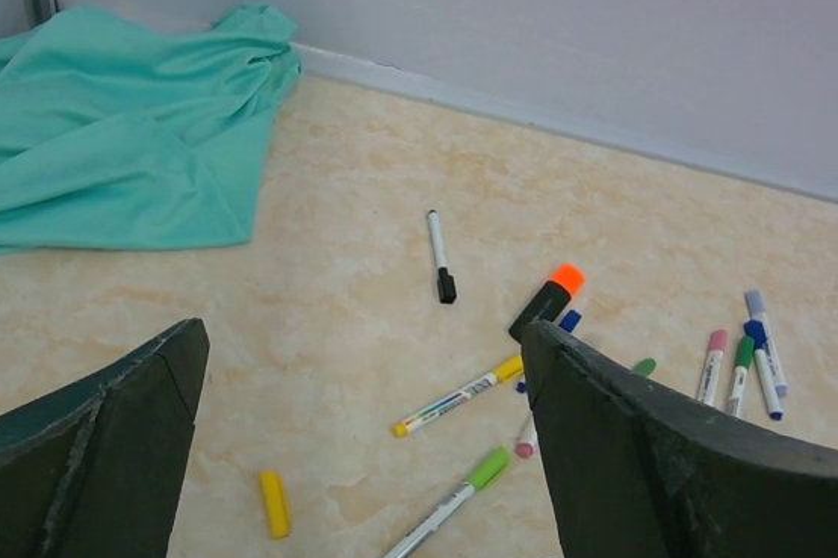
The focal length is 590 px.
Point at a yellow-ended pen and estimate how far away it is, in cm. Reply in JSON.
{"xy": [509, 369], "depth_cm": 48.7}
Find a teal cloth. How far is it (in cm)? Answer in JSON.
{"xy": [115, 135], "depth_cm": 50.4}
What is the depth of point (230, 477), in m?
0.39
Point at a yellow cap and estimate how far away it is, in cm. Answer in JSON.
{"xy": [276, 502], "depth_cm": 38.0}
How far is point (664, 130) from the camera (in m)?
0.75
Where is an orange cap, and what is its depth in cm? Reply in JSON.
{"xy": [569, 275], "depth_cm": 55.8}
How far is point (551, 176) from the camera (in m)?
0.67
